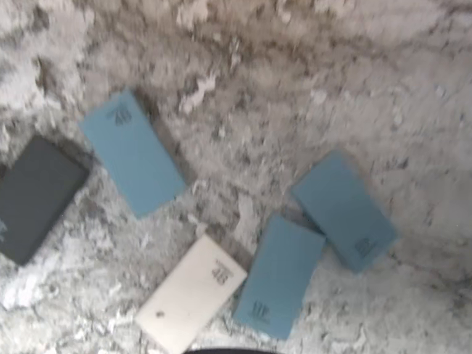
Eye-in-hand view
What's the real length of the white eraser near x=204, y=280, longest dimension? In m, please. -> 0.044 m
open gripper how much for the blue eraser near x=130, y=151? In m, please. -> 0.024 m
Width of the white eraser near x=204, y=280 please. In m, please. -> 0.025 m
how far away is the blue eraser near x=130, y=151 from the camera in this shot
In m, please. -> 0.170 m
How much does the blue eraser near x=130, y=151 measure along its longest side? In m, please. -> 0.045 m
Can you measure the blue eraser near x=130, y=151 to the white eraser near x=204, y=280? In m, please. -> 0.058 m
